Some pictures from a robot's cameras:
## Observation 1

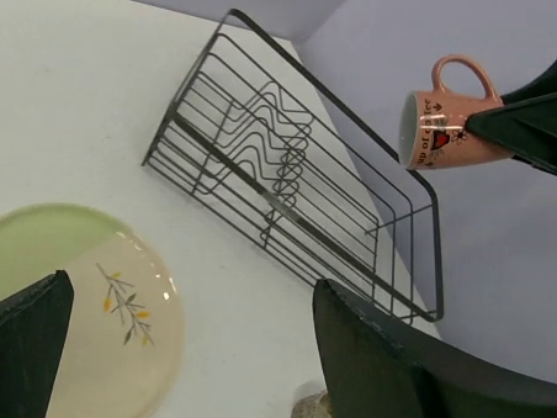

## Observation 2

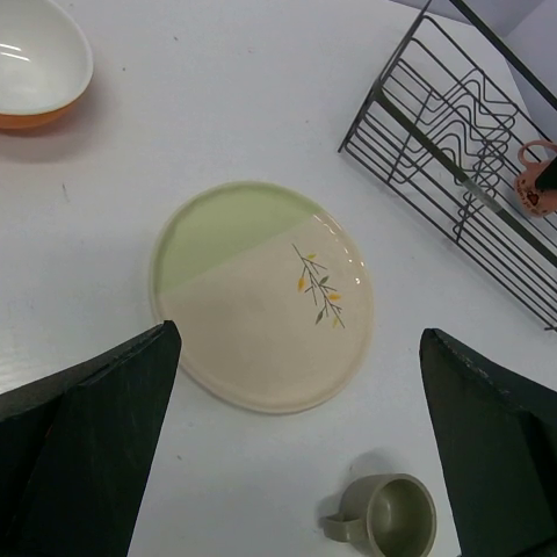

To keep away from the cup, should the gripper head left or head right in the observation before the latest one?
left
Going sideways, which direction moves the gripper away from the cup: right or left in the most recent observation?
left
